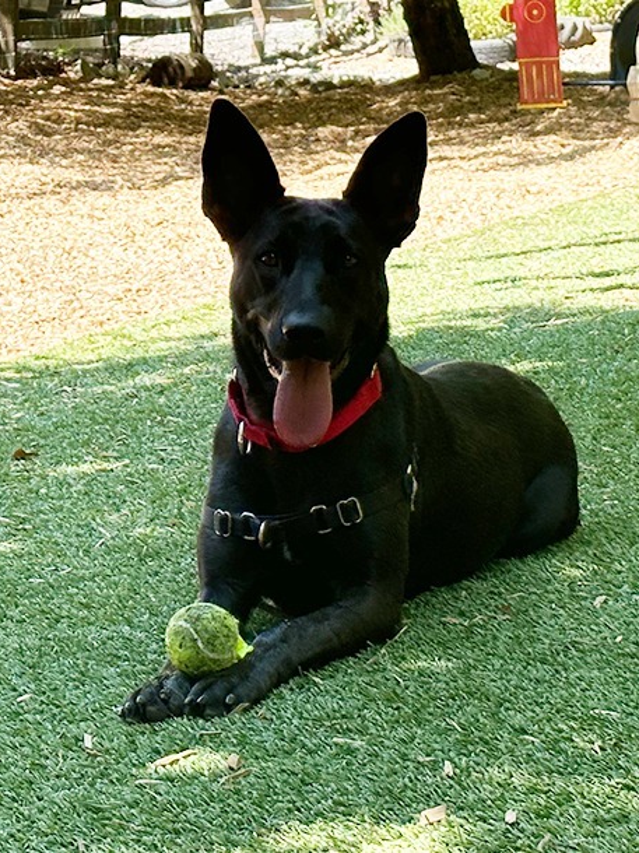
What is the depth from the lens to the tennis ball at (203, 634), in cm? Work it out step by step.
Edges: (165, 647), (252, 648)
Real size parallel to the image plane ≈ 21.1 cm
Size in pixels = √((252 − 165)² + (648 − 647)²) = 87 px
Focal length ≈ 1490 px
Distance = focal length × real size / size in pixels = 1490 × 21.1 / 87 = 361.4 cm
